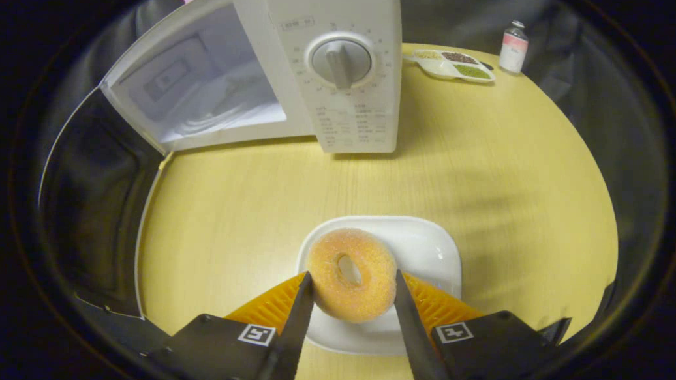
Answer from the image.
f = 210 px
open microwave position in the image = (331, 48)
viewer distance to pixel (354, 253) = 14.0 cm
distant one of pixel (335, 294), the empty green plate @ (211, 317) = No empty green plate in this image
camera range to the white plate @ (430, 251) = 16.3 cm
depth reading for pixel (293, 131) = 25.4 cm
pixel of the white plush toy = No white plush toy in view
